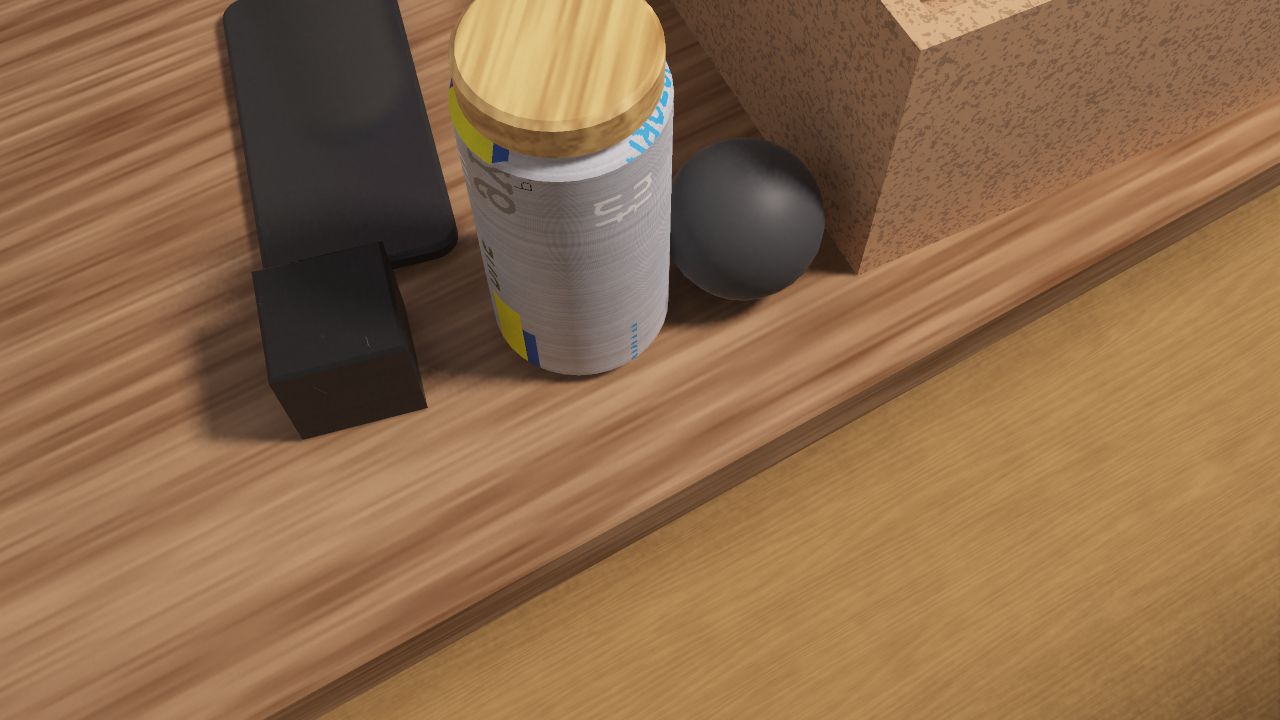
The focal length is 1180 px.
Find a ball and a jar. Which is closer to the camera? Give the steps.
Ball: at (745, 218), depth ≈ 39.7 cm
Jar: at (568, 172), depth ≈ 32.3 cm
Compare the depths: 32.3 < 39.7
Answer: jar
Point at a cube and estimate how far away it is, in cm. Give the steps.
Location: (338, 340)
Edge pixels: (316, 256), (356, 425)
Size in the image = √((356 - 316)² + (425 - 256)²) = 174 px
Physical size ≈ 6.0 cm
Depth = focal length · physical size / size in the image = 1180 · 6.0 / 174 = 40.7 cm
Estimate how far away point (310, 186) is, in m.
0.460
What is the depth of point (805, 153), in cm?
44.8
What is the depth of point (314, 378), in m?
0.383
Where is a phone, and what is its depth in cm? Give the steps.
Location: (335, 131)
Edge pixels: (243, 146), (427, 116)
Size in the image = √((427 - 243)² + (146 - 116)²) = 186 px
Physical size ≈ 7.4 cm
Depth = focal length · physical size / size in the image = 1180 · 7.4 / 186 = 46.9 cm
